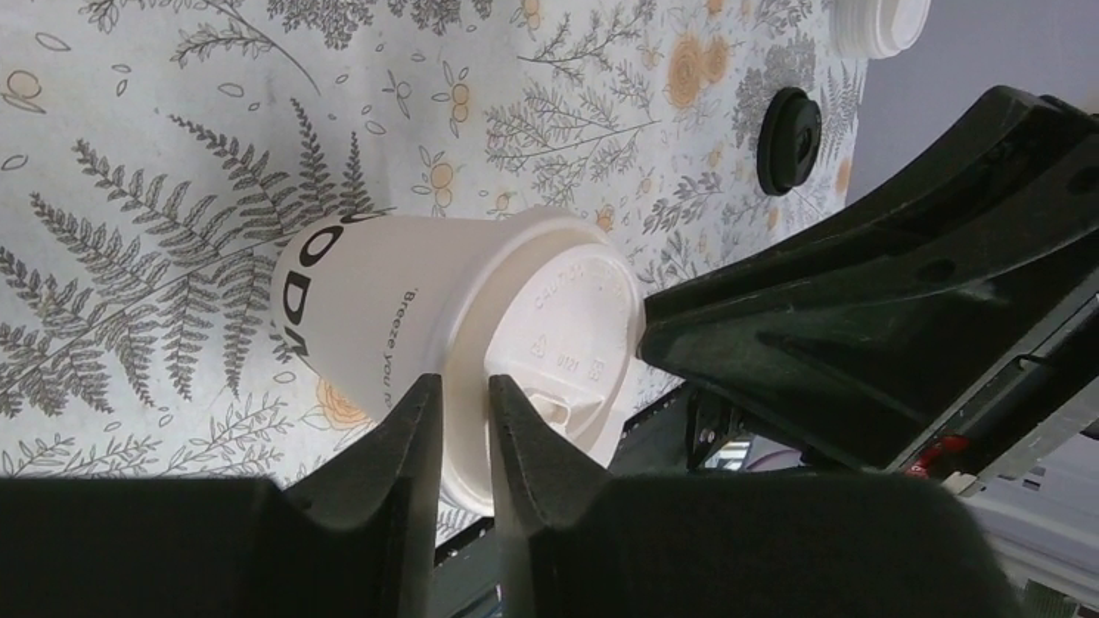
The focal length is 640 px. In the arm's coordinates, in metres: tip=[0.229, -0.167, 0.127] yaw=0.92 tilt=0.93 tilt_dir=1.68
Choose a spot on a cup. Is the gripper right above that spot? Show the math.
Cup: pixel (462, 298)
Where the gripper would land: (408, 352)
Error right in the image: about 0.008 m
Error up in the image: about 0.016 m
Image right, in the arm's axes = (cos(yaw), sin(yaw)) = (cos(0.92), sin(0.92)) = (0.606, 0.796)
Image up, in the arm's axes = (-sin(yaw), cos(yaw)) = (-0.796, 0.606)
Move = error right * image right + error up * image up = 0.008 * (0.606, 0.796) + 0.016 * (-0.796, 0.606) = (-0.008, 0.016) m
Goal = tip + move = (0.229, -0.167) + (-0.008, 0.016) = (0.221, -0.151) m
Length of the move = sqrt((-0.008)^2 + 0.016^2) = 0.018 m
Lined up (within 0.02 m)? 0.018 < 0.02, so yes
